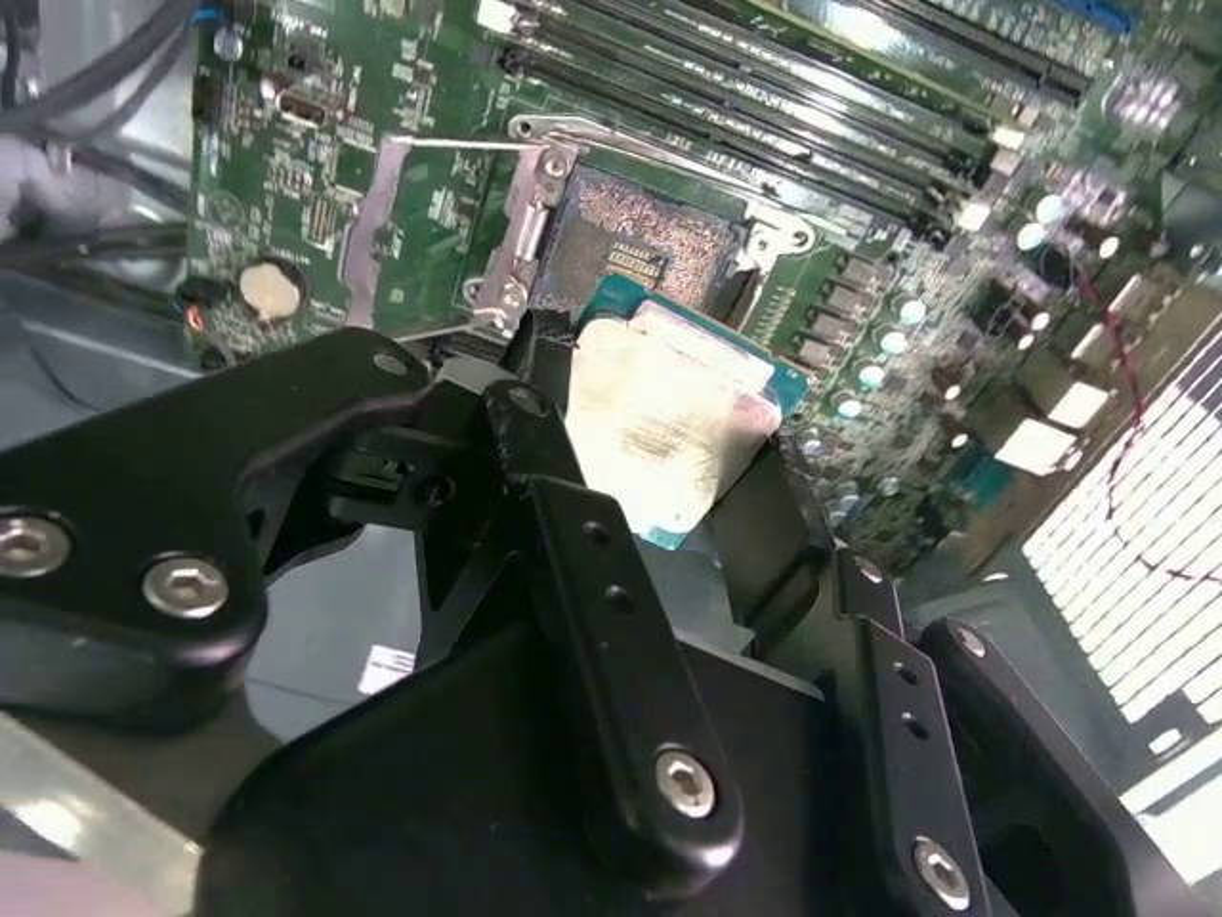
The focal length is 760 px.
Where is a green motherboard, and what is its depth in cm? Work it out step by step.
Location: (884, 186)
Endpoints: (184, 285), (1165, 285)
Span in pixels = 1165 - 184 = 981 px
Real span ≈ 32.2 cm
Depth = focal length × real span / span in pixels = 760 × 32.2 / 981 = 24.9 cm
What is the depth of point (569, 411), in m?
0.145
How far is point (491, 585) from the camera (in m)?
0.093
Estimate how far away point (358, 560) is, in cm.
23.7
